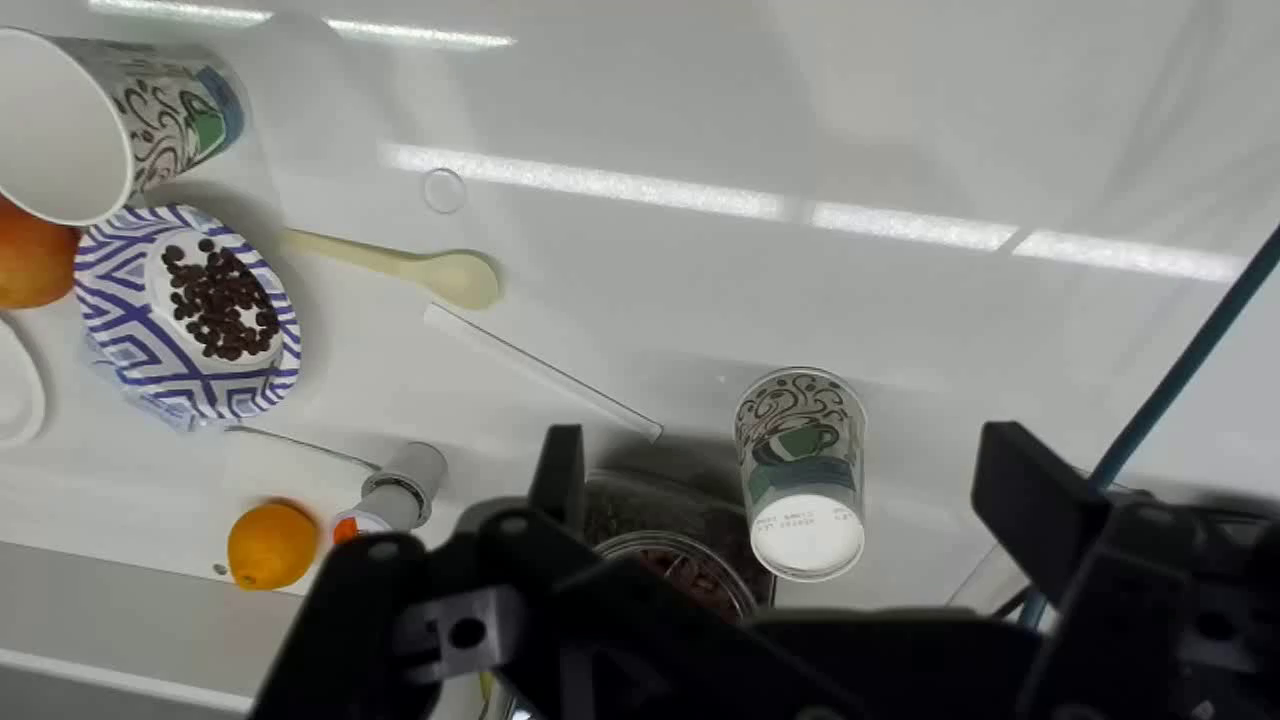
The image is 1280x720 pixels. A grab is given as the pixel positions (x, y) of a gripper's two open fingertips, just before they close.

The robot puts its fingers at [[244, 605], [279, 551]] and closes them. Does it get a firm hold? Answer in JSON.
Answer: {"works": false, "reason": "finger_hits_object"}

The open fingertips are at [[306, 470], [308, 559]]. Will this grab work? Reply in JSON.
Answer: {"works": false, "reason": "finger_hits_object"}

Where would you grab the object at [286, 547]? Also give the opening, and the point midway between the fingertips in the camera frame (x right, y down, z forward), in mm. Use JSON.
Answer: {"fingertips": [[219, 514], [325, 572]], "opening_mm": 88, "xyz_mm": [-281, 135, 553]}

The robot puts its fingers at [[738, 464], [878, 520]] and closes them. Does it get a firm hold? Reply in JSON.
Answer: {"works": true}

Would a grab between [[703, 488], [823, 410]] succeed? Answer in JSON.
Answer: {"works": false, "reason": "slips"}

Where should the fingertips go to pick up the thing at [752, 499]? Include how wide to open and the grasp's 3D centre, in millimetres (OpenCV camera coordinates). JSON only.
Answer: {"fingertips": [[726, 493], [881, 489]], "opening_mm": 84, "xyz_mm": [87, 70, 409]}

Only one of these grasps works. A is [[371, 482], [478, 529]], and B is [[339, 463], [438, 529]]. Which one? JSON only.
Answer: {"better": "B", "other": "finger_hits_object"}

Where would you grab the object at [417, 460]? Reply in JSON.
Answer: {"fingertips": [[338, 481], [432, 521]]}

